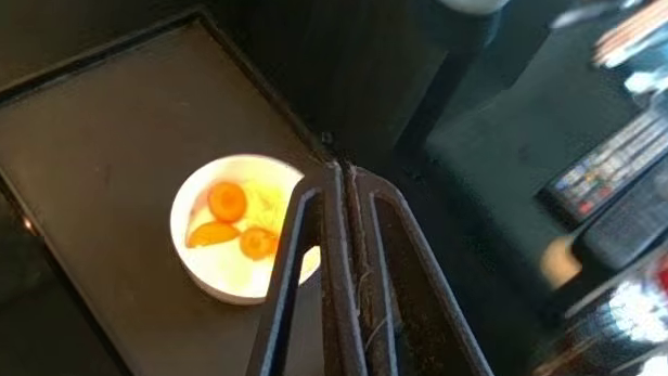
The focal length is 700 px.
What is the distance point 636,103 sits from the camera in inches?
29.95

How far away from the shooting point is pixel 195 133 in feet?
1.97

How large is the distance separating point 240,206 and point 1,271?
0.19 meters

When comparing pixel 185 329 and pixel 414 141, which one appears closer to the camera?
pixel 185 329

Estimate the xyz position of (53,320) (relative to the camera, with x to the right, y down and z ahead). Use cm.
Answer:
(-20.8, 9.8, 49.5)

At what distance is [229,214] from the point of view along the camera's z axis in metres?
0.56

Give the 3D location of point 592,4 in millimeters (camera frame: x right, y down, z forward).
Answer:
(295, -210, 827)

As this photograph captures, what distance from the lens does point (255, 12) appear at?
701 mm

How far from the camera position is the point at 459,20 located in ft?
2.51

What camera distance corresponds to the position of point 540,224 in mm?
649

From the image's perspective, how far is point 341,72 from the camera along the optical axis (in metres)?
0.69

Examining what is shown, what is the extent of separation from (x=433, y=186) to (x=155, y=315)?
276mm

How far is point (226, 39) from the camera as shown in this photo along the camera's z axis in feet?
2.12

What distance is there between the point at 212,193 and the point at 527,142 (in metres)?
0.33

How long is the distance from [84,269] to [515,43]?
50.7 centimetres

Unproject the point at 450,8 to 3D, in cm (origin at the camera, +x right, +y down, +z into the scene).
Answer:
(12.4, -19.5, 77.4)

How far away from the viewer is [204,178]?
0.54 m

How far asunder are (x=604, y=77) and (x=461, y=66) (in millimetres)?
165

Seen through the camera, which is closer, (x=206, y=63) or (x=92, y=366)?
(x=92, y=366)

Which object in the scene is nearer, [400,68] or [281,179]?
[281,179]

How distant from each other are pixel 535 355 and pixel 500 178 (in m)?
0.17
